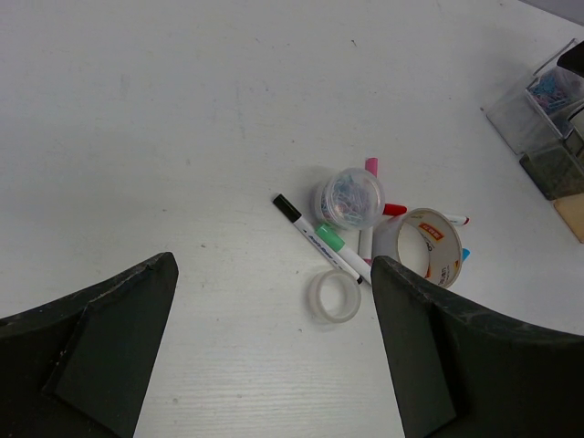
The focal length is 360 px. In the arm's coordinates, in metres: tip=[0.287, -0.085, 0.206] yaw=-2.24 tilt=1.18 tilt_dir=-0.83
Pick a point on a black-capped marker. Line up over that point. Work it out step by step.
Black-capped marker: at (306, 226)
Going straight down, the gripper lands at: (203, 293)
Offset right in the image: about 0.094 m
Offset up in the image: about 0.067 m
Image right, in the arm's axes = (cos(yaw), sin(yaw)) = (cos(-2.24), sin(-2.24)) = (-0.620, -0.784)
Image up, in the arm's axes = (-sin(yaw), cos(yaw)) = (0.784, -0.620)
Move = offset right * image right + offset up * image up = 0.094 * (-0.620, -0.784) + 0.067 * (0.784, -0.620) = (-0.006, -0.115) m
Goal = tip + move = (0.287, -0.085) + (-0.006, -0.115) = (0.281, -0.200) m
Distance to move = sqrt((-0.006)^2 + (-0.115)^2) = 0.115 m
Lined up before the move (within 0.02 m)? 0.115 >= 0.02, so no
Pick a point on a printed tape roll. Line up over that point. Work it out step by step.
Printed tape roll: at (429, 245)
Going straight down, the gripper lands at: (203, 293)
Offset right in the image: about 0.250 m
Offset up in the image: about 0.060 m
Image right, in the arm's axes = (cos(yaw), sin(yaw)) = (cos(-2.24), sin(-2.24)) = (-0.620, -0.784)
Image up, in the arm's axes = (-sin(yaw), cos(yaw)) = (0.784, -0.620)
Move = offset right * image right + offset up * image up = 0.250 * (-0.620, -0.784) + 0.060 * (0.784, -0.620) = (-0.108, -0.233) m
Goal = tip + move = (0.287, -0.085) + (-0.108, -0.233) = (0.179, -0.318) m
Distance to move = sqrt((-0.108)^2 + (-0.233)^2) = 0.257 m
Lined up before the move (within 0.02 m)? 0.257 >= 0.02, so no
